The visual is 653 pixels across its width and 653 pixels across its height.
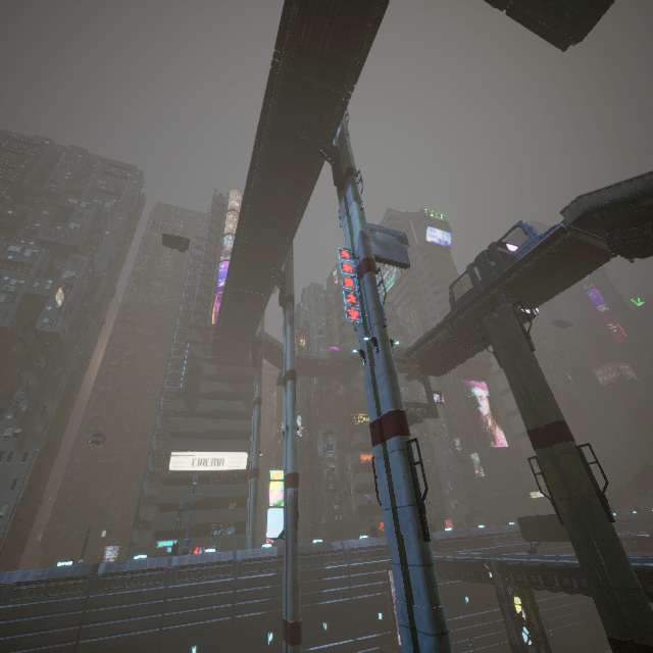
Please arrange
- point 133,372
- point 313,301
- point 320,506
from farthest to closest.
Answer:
point 133,372 > point 313,301 > point 320,506

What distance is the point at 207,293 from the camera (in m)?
60.4

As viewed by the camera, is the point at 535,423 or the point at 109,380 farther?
the point at 109,380

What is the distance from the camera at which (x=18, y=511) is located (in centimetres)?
4031

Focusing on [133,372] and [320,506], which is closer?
[320,506]

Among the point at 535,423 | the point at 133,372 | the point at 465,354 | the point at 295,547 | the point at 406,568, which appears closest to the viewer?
the point at 406,568

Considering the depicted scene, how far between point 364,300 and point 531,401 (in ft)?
39.0

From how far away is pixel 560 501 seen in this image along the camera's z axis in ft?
55.8

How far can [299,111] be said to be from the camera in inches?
945

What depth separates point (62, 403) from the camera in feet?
166

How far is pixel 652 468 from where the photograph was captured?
2404 inches

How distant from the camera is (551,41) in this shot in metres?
22.1

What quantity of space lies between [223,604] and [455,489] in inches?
1744

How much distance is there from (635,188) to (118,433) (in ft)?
272

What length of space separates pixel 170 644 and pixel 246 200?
39411mm

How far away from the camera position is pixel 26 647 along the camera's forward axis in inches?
969

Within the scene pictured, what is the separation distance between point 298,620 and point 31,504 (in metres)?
43.6

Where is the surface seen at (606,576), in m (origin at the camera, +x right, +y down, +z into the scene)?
(13.00, 11.63, 15.16)

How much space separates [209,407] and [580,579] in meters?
45.0

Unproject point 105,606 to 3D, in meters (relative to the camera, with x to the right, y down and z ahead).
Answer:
(-18.52, 23.48, 27.38)

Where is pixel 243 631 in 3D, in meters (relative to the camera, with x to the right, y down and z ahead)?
(-7.58, 27.75, 29.75)

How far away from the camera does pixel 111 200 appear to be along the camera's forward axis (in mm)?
66500

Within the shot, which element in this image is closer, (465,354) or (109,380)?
(465,354)
